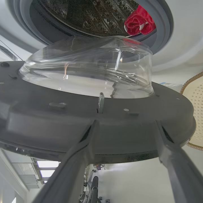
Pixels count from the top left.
Depth estimate for the red clothes seen at x=139, y=23, please. In inches, please. ~15.5in
Which is the more faraway one, point x=171, y=24 or point x=197, y=82? Point x=197, y=82
Which one is more in the foreground, point x=174, y=59 or point x=196, y=33? Point x=196, y=33
What is the true 3D distance from the red clothes seen at x=139, y=23 to point x=161, y=30? In inches, please. ~4.9in
Now find how far point x=180, y=56 is from point x=196, y=33. In inches, please. ~4.0in
Tell me the distance between the camera and point x=180, y=56. In inches, please. ~14.4in
Distance of point x=161, y=30 from the lens? In inches, please. ~11.4in
